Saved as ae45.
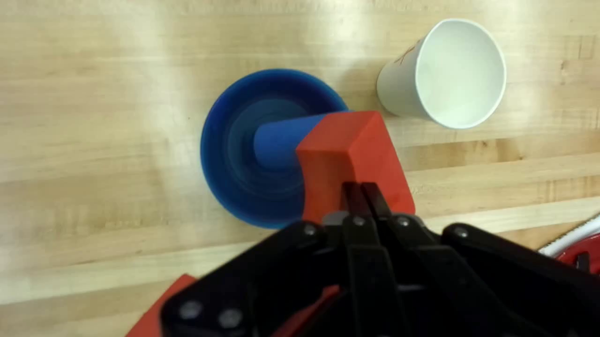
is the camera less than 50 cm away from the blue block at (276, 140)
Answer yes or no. Yes
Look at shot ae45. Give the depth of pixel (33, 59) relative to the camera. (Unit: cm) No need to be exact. Roughly 28 cm from the viewpoint.
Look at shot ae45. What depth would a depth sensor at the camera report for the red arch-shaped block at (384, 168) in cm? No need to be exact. Maybe 18 cm.
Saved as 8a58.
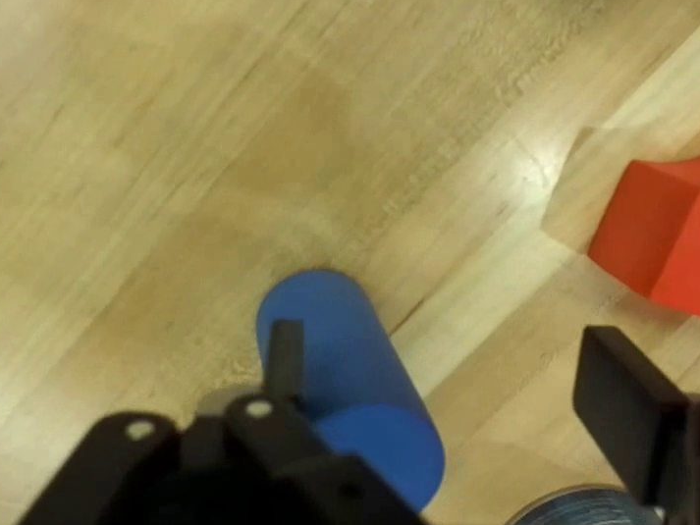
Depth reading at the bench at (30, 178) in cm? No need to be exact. I'd estimate 20 cm.
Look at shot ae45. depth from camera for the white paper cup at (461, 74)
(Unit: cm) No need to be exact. Maybe 29 cm.
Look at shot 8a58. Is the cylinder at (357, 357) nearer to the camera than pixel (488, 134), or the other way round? Pretty sure it's the cylinder at (357, 357).
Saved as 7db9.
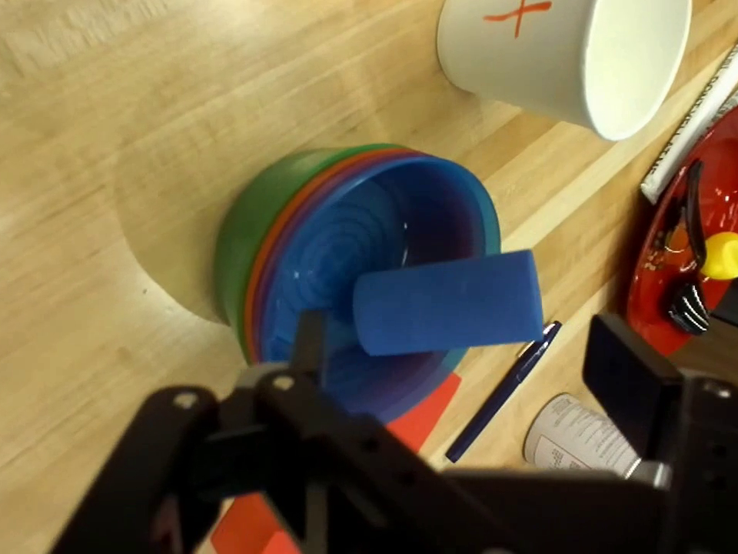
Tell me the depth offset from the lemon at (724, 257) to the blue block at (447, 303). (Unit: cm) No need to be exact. Something like -35 cm.
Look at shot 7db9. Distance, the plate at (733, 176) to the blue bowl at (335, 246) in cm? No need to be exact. roughly 51 cm
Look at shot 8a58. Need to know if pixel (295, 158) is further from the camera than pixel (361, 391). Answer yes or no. Yes
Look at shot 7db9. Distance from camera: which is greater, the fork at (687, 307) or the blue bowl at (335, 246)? Probably the fork.
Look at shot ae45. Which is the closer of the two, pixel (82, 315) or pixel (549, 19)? It looks like pixel (82, 315) is nearer.
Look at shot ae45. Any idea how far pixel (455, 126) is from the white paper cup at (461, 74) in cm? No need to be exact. About 5 cm.
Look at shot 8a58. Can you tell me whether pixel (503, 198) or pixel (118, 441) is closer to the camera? Pixel (118, 441) sits closer.
